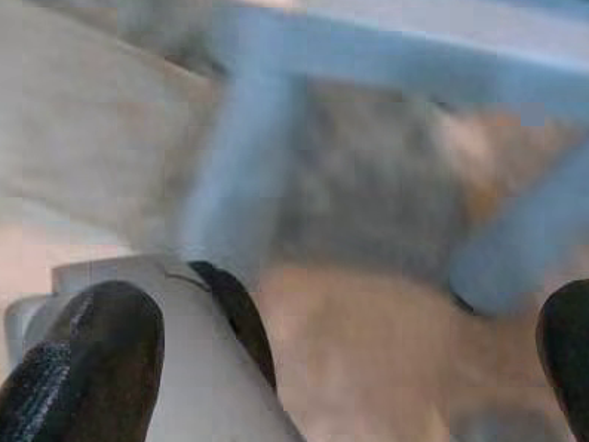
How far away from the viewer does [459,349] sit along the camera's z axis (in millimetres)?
544

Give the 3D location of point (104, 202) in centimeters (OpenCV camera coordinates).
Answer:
(-17.0, -1.6, 54.6)

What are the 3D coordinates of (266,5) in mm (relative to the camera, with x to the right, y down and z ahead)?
(-13, -97, 279)

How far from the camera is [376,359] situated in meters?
0.52

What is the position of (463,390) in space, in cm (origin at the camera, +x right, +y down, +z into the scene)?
(15.2, 15.3, 52.6)

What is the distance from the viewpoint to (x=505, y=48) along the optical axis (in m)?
0.30

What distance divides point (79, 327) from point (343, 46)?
245 mm

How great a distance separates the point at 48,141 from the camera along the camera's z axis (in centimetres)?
56.5

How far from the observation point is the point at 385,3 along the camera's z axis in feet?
0.94

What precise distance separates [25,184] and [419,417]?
401 mm

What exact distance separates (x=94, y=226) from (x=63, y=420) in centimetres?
49.4

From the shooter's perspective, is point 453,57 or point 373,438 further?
point 373,438

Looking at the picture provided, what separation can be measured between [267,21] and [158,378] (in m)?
0.23

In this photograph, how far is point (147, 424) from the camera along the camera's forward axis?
0.09 metres

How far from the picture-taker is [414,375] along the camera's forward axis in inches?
20.51

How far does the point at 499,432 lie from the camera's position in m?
0.52

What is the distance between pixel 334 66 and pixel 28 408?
0.884 ft

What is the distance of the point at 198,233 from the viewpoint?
0.47 metres

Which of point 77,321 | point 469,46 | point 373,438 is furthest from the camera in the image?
point 373,438

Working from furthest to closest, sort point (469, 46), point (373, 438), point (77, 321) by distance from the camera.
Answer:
point (373, 438) > point (469, 46) > point (77, 321)

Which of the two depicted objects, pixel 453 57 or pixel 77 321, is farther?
pixel 453 57

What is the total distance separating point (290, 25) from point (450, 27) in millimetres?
77

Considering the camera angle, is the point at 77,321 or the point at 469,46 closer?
the point at 77,321
